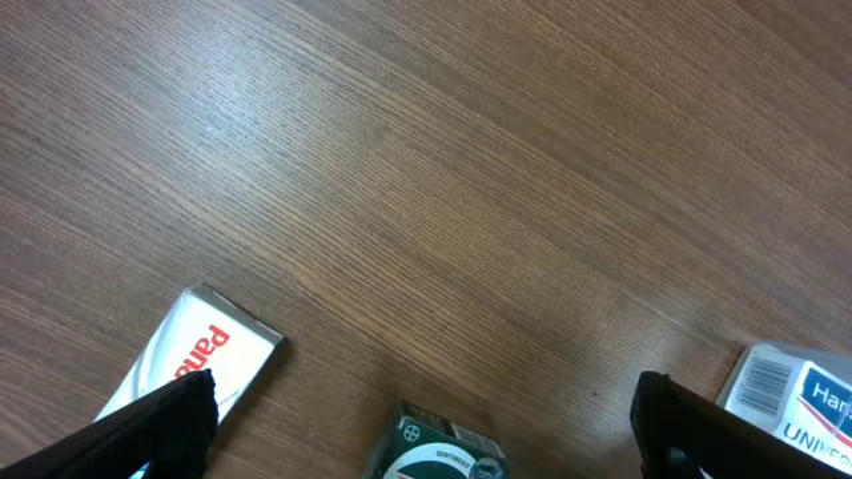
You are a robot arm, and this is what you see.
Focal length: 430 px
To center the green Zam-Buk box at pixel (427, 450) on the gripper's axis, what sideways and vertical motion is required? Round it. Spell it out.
right: zero inches; down: four inches

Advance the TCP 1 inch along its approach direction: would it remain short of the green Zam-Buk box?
yep

